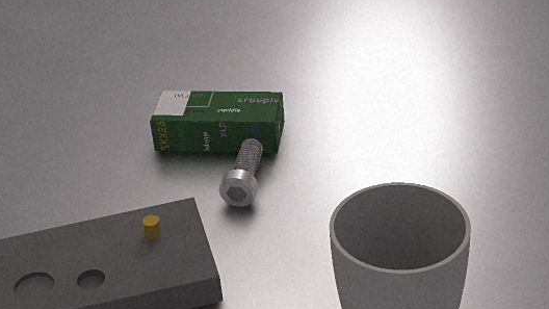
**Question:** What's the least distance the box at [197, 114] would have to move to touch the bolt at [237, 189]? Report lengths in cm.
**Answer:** 0.8 centimetres

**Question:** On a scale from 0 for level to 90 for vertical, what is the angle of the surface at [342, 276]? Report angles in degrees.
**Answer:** 87 degrees

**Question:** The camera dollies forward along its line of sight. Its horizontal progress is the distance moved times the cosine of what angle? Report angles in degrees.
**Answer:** 37 degrees

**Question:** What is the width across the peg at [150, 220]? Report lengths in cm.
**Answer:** 1.0 centimetres

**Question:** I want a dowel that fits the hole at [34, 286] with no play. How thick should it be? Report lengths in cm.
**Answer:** 2.5 centimetres

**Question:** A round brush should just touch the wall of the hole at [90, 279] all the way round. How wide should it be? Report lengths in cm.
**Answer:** 1.7 centimetres

